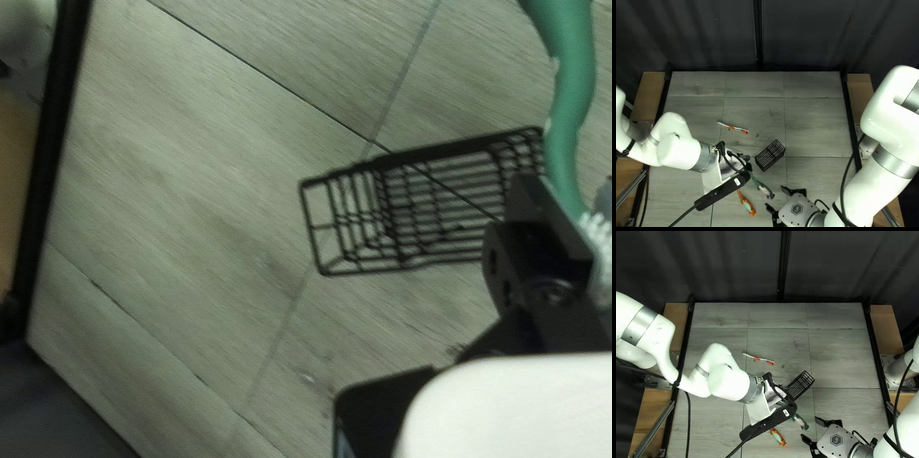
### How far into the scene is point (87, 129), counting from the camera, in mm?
607 mm

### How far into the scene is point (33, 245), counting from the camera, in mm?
694 mm

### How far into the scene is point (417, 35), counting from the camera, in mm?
398 mm

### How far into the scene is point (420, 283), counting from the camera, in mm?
445 mm

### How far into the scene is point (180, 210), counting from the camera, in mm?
564 mm

